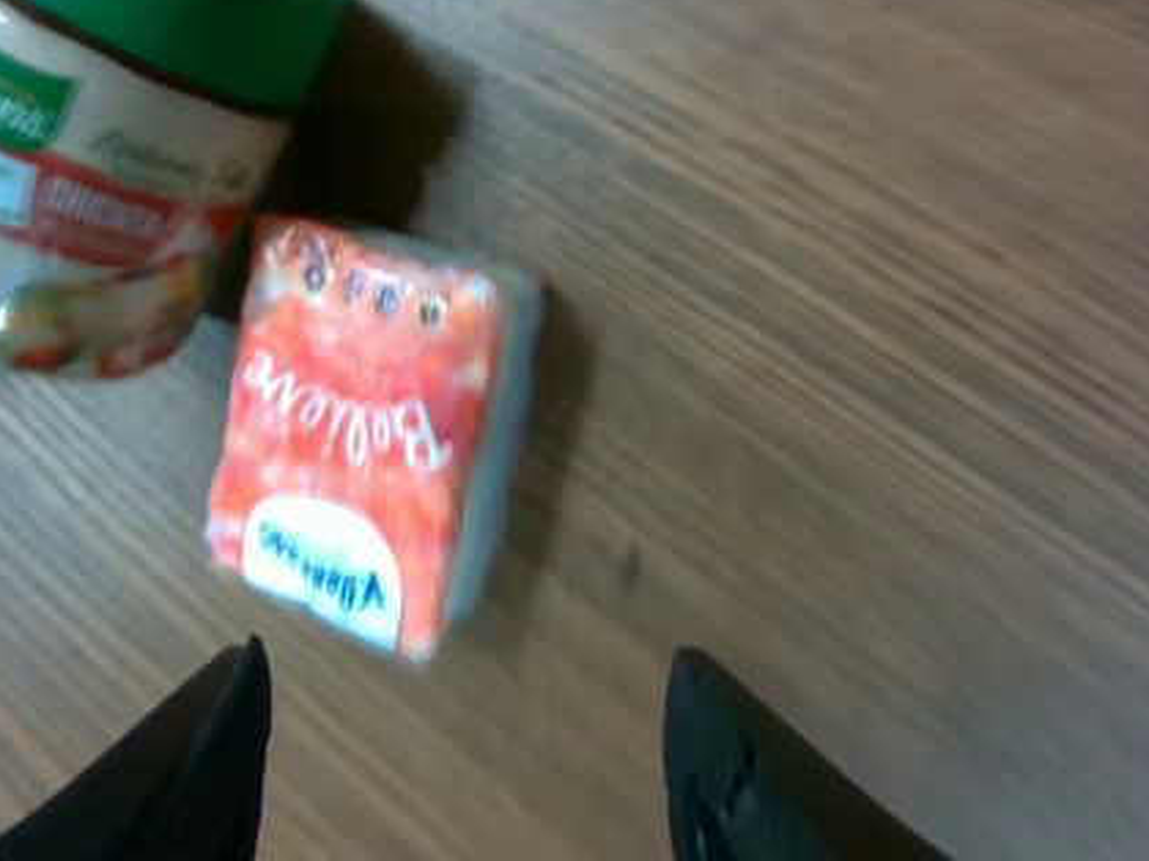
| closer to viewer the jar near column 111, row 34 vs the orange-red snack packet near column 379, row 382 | the jar |
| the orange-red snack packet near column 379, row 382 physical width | 5.5 centimetres |
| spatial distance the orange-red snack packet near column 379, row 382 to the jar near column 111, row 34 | 7.0 centimetres |
